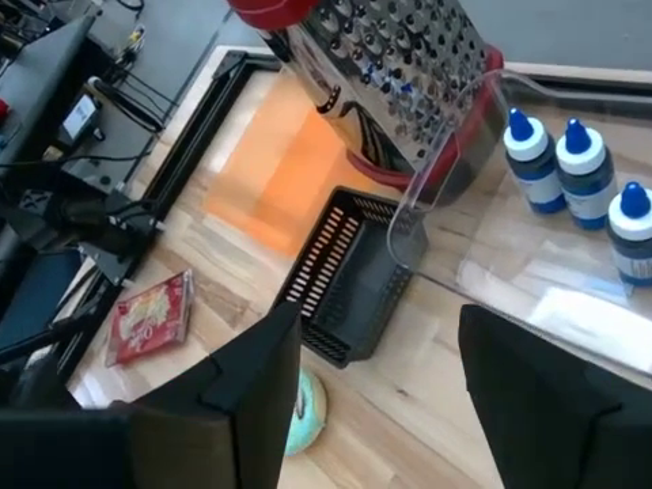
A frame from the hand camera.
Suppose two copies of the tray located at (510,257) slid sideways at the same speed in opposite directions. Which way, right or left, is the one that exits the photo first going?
right
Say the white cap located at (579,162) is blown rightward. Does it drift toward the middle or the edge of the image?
the edge
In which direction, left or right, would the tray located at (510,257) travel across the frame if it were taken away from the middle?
right
